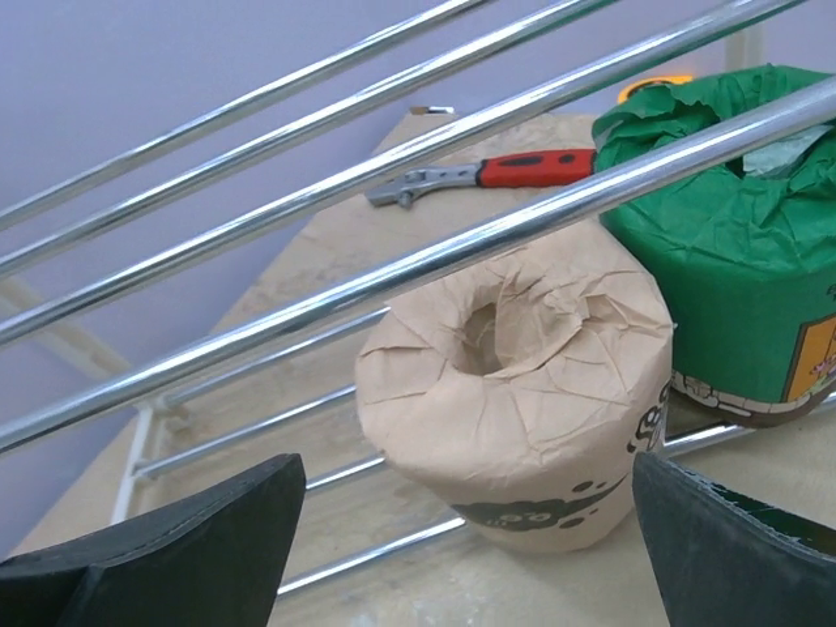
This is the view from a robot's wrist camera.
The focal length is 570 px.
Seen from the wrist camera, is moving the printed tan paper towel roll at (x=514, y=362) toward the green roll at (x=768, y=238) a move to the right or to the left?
Right
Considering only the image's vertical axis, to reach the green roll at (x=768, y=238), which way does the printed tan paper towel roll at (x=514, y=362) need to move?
Up
